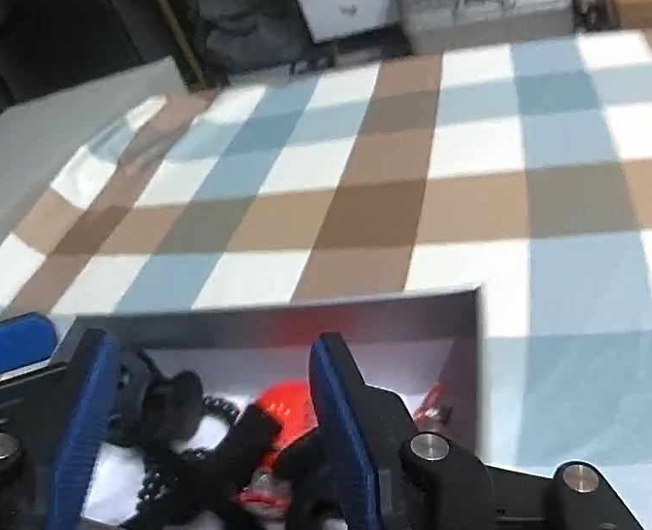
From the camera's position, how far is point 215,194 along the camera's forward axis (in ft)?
1.322

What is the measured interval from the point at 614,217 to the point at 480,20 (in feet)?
3.727

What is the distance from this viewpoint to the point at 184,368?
23.8 cm

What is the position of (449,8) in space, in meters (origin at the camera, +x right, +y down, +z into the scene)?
(0.345, -0.639, 1.221)

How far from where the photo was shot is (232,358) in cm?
22.4

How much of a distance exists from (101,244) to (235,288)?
16.1 cm

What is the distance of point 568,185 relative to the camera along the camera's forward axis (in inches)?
11.17

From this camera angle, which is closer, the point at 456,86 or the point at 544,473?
the point at 544,473

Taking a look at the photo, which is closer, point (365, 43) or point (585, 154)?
point (585, 154)

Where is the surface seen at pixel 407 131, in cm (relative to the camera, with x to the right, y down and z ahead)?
(6.3, -9.7, 38.1)

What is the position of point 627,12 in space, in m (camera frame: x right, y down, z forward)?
(0.780, -0.572, 1.034)

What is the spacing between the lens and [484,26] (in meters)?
1.205

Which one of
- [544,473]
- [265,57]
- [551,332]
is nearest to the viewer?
[544,473]

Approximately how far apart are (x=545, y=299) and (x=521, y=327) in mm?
20

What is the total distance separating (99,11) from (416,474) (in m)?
2.077

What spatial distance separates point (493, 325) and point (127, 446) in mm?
175

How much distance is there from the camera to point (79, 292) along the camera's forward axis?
358 millimetres

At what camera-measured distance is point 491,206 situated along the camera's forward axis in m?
0.294

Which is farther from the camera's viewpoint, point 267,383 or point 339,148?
point 339,148

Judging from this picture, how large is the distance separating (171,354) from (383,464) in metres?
0.173

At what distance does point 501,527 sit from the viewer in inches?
2.91

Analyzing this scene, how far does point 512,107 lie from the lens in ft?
1.178

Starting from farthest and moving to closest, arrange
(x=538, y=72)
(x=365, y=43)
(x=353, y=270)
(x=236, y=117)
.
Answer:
1. (x=365, y=43)
2. (x=236, y=117)
3. (x=538, y=72)
4. (x=353, y=270)
